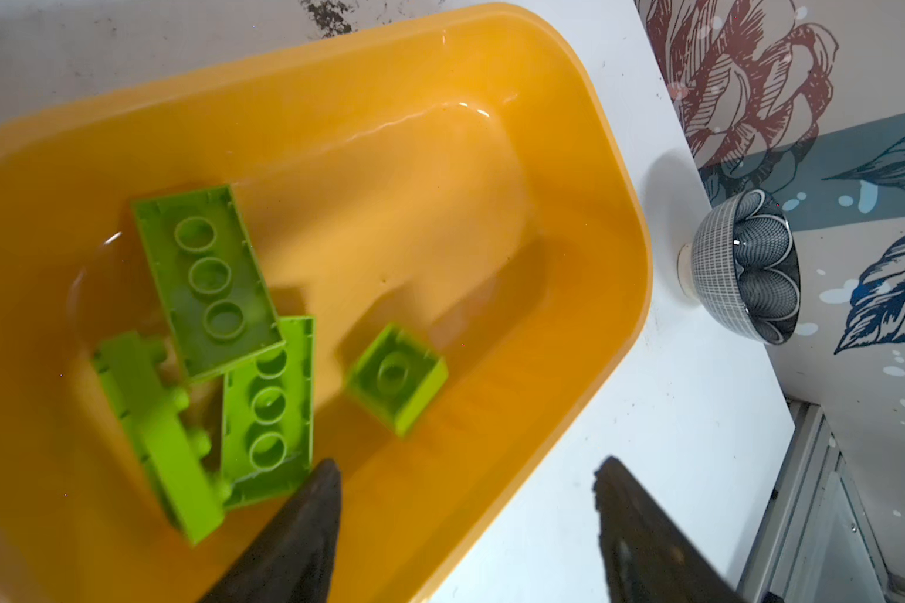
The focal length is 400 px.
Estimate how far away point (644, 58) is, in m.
0.350
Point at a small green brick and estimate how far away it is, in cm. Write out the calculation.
Location: (396, 375)
Opposite edges: (365, 350), (428, 403)
Span in the image = √((428 − 365)² + (403 − 350)²) = 82 px
True span ≈ 3.7 cm
Distance = focal length × true span ÷ span in the image = 400 × 3.7 ÷ 82 = 18.0 cm
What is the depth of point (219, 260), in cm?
14.3
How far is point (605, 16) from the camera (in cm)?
32.5
